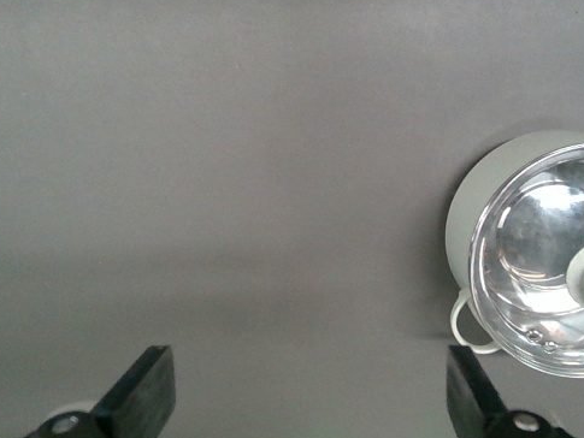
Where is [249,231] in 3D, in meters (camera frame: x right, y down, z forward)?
(-0.054, 0.016, 0.612)

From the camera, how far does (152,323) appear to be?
0.658 metres

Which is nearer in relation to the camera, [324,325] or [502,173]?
[502,173]

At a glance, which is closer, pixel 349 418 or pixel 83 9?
pixel 83 9

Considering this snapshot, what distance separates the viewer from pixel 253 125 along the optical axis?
1.900 ft

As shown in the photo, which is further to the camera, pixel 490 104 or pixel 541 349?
pixel 490 104

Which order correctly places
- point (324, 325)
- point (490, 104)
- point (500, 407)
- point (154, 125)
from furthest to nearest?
point (324, 325) > point (154, 125) > point (490, 104) > point (500, 407)

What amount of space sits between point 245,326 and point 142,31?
0.398 m

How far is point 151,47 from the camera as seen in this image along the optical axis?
57.0cm

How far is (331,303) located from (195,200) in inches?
8.80

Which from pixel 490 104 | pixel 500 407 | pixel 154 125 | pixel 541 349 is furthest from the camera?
pixel 154 125

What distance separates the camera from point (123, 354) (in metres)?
0.673

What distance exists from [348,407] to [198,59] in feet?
1.656

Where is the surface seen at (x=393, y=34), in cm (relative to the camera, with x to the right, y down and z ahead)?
(12.0, -21.9, 53.4)

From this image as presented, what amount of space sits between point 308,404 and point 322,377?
0.047 metres

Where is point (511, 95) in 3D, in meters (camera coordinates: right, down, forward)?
(0.264, -0.149, 0.535)

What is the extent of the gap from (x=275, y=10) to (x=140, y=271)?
37.8 cm

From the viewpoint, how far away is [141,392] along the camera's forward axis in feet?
0.436

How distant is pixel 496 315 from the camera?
47.1 centimetres

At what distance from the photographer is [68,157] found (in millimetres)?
615

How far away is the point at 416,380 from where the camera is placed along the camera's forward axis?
0.637m

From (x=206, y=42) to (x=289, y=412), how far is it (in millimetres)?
507

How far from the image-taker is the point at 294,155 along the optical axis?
582 mm
